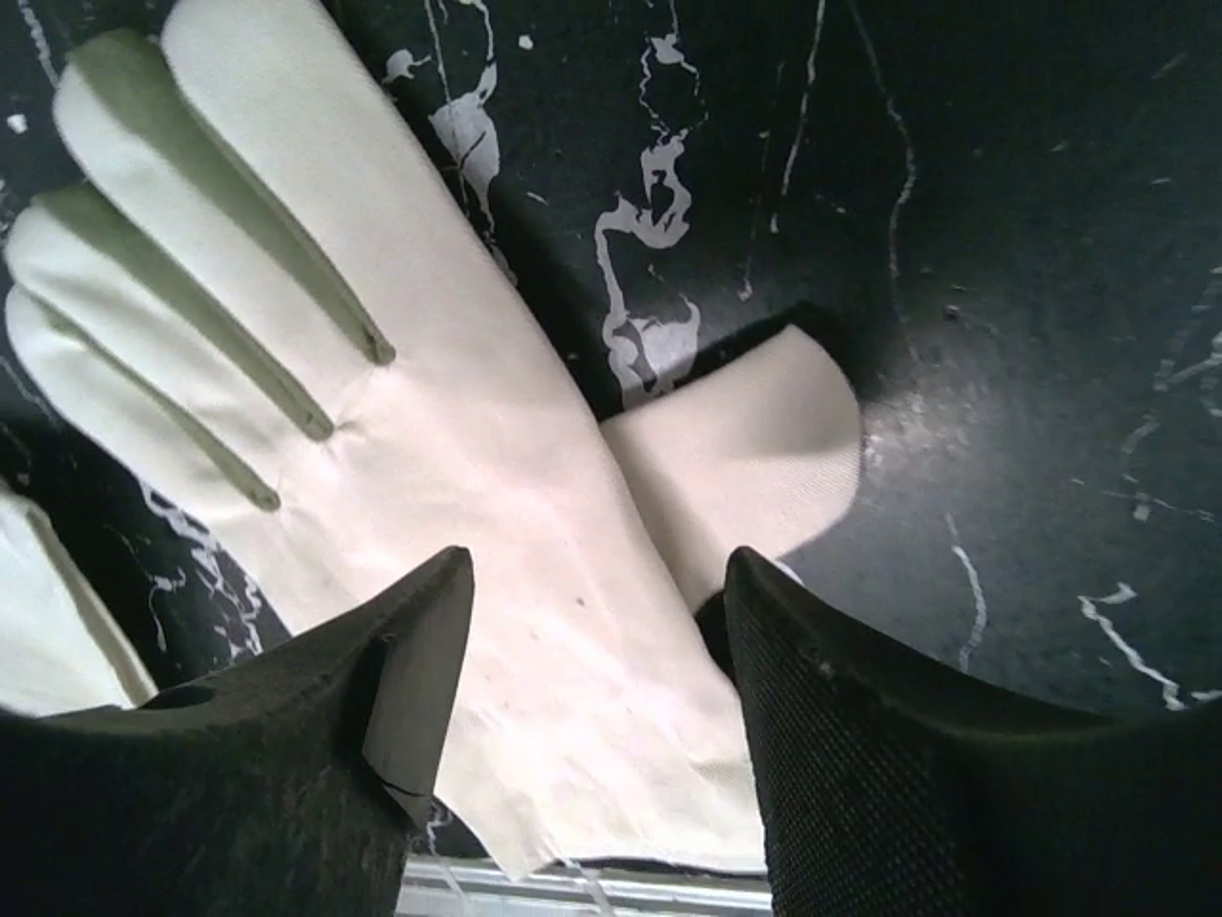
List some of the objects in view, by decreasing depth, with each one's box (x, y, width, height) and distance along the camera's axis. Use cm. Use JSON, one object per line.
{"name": "white glove", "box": [0, 481, 157, 235], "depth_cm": 27.9}
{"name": "white glove", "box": [8, 0, 756, 873], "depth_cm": 18.5}

